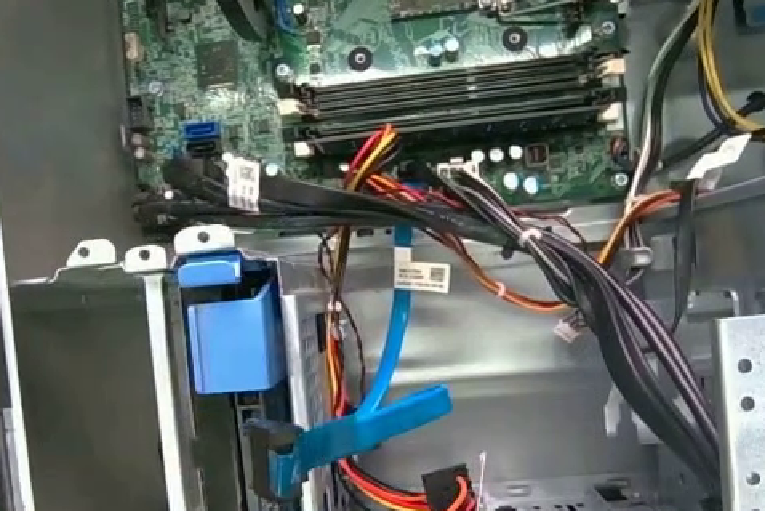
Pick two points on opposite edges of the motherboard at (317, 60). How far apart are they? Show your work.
True size ≈ 24.0 cm
Edges: (125, 60), (621, 60)
Size in pixels = 621 - 125 = 496 px
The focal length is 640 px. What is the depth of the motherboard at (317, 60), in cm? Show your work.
Depth = focal length * true size / size in pixels = 640 * 24.0 / 496 = 31.0 cm
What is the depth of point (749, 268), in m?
0.208
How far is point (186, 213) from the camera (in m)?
0.267
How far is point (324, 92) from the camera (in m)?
0.309
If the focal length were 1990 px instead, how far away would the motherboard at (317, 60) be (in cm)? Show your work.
Depth = focal length * true size / size in pixels = 1990 * 24.0 / 496 = 96.3 cm
